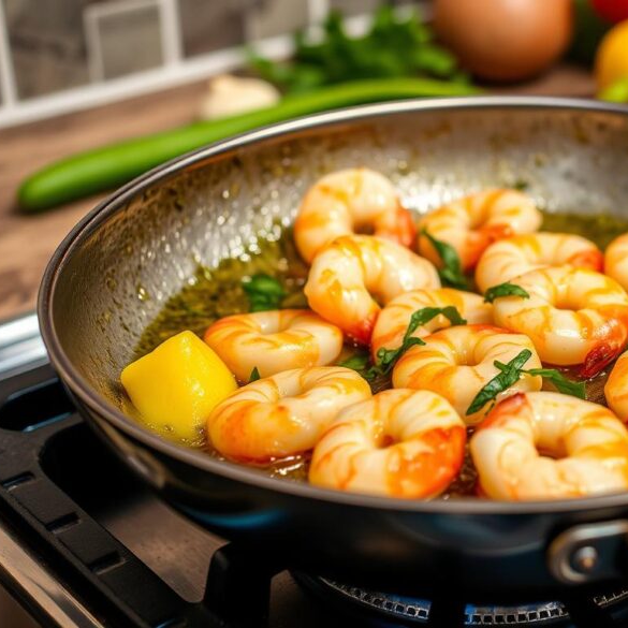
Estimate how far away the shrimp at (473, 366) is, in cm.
77.5
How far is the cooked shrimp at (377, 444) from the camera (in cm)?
72.1
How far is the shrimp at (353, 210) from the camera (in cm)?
87.5
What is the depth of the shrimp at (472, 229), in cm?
88.2
